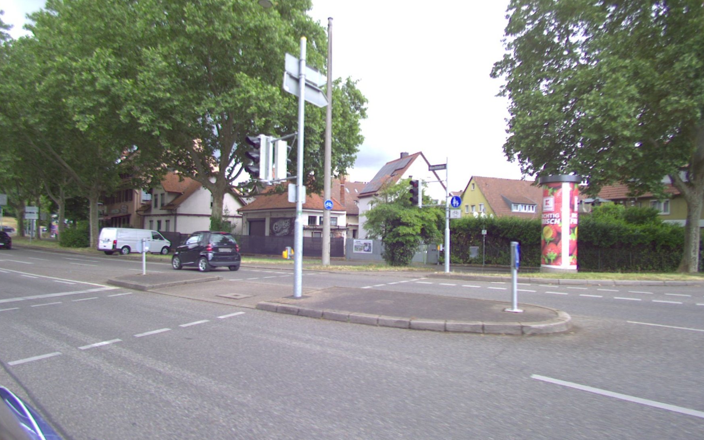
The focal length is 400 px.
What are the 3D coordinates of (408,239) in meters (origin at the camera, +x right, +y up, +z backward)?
(2.95, -0.99, -20.86)

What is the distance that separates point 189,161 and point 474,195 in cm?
4107

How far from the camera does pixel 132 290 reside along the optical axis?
1009 cm

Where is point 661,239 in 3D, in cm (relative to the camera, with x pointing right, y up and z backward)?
(2084, -126, -2714)

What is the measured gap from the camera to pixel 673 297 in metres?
9.06

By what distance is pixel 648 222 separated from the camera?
3086 centimetres

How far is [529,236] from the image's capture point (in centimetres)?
2787

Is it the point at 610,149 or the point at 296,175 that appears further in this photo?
the point at 610,149

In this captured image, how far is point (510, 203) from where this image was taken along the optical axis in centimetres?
5424

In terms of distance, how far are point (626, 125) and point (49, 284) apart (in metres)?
20.9

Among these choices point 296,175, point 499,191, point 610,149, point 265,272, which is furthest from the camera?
point 499,191

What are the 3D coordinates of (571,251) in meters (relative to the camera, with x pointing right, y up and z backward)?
(9.09, -1.28, -16.68)

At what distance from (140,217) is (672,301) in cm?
4463

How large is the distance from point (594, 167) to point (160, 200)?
3707 centimetres

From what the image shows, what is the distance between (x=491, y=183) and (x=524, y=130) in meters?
40.2

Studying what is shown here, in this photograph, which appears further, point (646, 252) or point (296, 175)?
point (646, 252)

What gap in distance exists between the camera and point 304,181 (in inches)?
313

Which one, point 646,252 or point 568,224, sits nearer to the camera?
point 568,224

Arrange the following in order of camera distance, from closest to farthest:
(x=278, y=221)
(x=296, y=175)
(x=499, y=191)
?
(x=296, y=175) → (x=278, y=221) → (x=499, y=191)

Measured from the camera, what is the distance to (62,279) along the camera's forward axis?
12.9 m

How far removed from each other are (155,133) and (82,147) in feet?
36.2

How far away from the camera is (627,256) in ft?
93.9

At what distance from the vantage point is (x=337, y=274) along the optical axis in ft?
50.8
